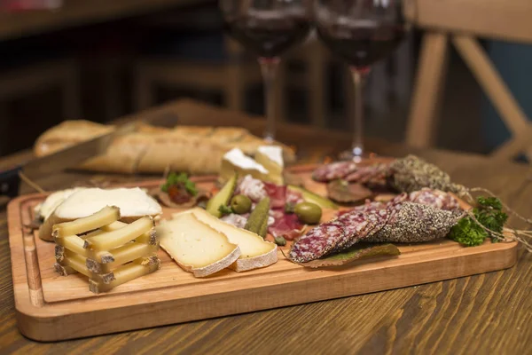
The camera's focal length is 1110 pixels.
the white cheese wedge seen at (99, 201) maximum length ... 0.10m
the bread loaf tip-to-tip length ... 0.30m
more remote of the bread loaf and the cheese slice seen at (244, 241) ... The bread loaf
